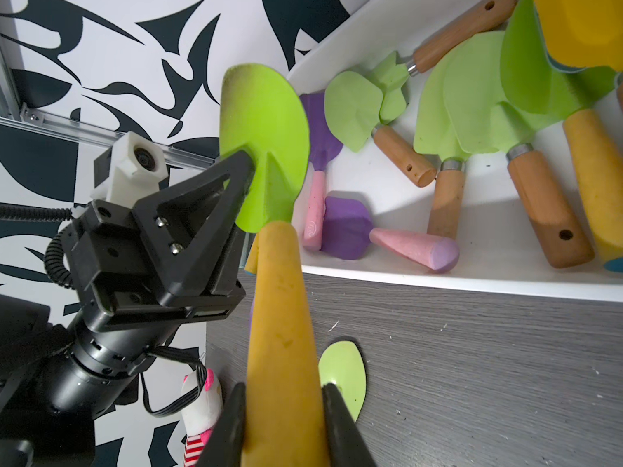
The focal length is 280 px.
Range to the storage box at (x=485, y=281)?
Looks like 0.188m.
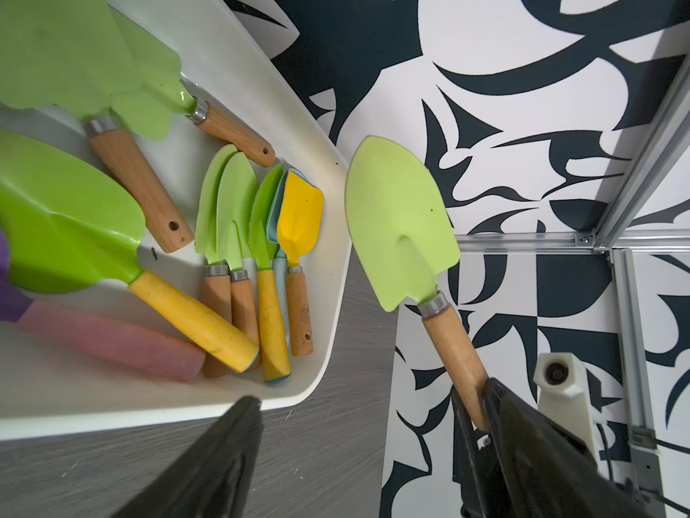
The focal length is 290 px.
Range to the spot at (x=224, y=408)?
Looks like 0.209m.
